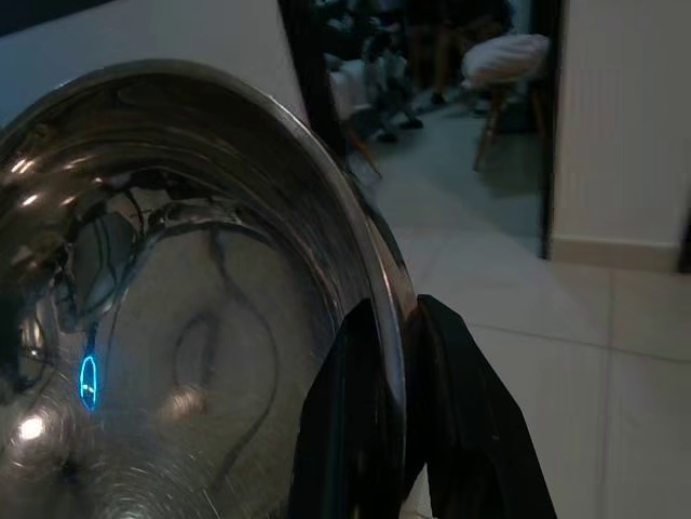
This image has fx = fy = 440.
Between the point at <35, 202> and the point at <98, 80>, which is nearer the lens?
Answer: the point at <98, 80>
Of the point at <193, 255> and the point at <266, 416>, which one is farther from the camera?
Answer: the point at <193, 255>
What depth would a depth sensor at the camera report for the point at <421, 332>?
Answer: about 8.1 cm
which one closer to camera, the point at <90, 114> or the point at <350, 233>?
Answer: the point at <350, 233>
Could you tell me how far apart the point at <266, 416> and the point at <98, 80> really are?
Answer: about 10.1 cm
